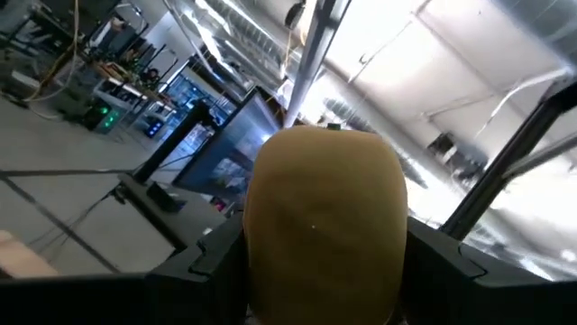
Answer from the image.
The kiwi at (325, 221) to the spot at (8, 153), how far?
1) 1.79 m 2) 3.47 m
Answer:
2
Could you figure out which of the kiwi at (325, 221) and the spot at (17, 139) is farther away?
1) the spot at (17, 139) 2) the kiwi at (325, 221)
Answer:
1
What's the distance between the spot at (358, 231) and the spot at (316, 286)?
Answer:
0.02 m
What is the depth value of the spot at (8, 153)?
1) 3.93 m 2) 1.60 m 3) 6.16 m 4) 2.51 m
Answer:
4
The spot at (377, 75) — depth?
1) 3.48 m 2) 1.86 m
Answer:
1
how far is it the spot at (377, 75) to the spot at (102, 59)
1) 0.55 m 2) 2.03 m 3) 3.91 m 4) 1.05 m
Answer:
3
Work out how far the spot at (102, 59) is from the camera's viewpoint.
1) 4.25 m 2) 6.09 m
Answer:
1
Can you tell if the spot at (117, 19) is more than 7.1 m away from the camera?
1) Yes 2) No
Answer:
2
